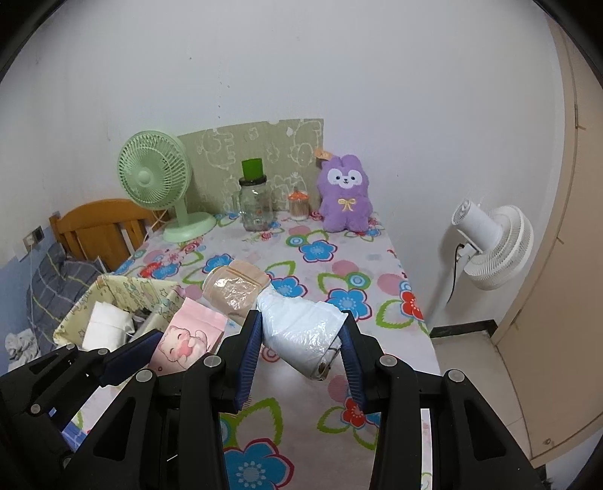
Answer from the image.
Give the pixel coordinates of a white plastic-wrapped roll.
302,328
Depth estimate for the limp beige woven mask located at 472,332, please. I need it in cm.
Not visible
